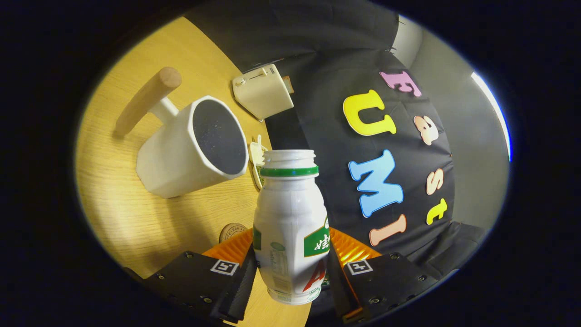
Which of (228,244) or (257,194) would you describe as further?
(257,194)

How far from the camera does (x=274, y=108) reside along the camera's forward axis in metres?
0.47

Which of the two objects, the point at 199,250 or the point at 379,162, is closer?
the point at 199,250

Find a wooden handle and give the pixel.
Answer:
(147, 100)

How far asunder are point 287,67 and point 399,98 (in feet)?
2.26

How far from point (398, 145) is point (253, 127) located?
27.25 inches

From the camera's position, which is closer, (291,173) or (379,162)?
(291,173)

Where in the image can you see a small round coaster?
(232,232)

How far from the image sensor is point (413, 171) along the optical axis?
60.3 centimetres

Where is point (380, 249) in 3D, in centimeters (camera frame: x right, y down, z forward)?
(52.1, 54.2, 64.0)

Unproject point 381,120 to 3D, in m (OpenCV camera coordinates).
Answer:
(0.457, -0.290, 0.626)

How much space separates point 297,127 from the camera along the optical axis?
0.70 metres

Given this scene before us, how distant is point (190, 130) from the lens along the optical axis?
0.07m

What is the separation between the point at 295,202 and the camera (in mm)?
87

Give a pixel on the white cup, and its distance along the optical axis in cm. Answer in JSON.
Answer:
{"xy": [193, 147], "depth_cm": 7.6}

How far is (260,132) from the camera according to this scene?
53.5 centimetres

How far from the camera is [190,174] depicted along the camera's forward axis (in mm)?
87

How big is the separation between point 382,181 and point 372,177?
0.210 ft

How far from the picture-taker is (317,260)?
8.8cm

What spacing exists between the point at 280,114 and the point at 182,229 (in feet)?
2.33

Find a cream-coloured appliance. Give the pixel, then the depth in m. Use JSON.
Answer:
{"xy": [262, 93], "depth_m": 0.365}

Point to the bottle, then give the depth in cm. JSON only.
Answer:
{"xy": [290, 222], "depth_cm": 8.4}
